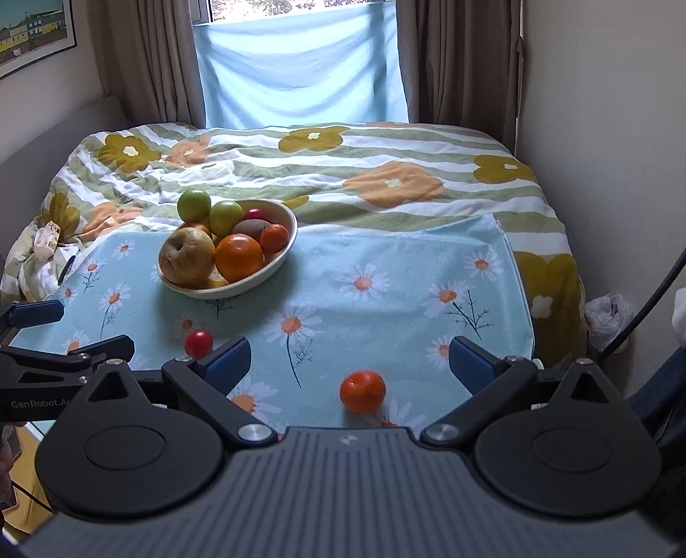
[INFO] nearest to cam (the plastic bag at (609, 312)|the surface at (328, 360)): surface at (328, 360)
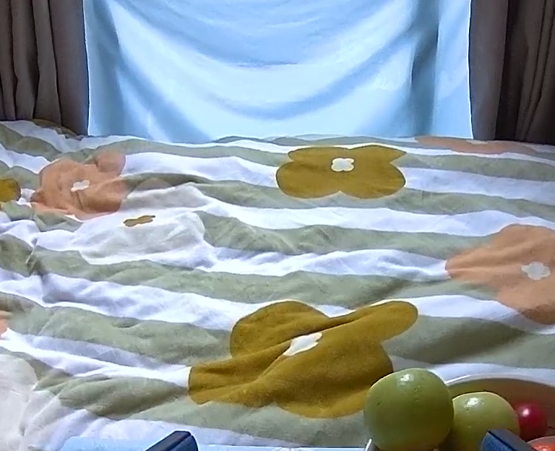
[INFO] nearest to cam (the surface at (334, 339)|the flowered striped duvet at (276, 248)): surface at (334, 339)
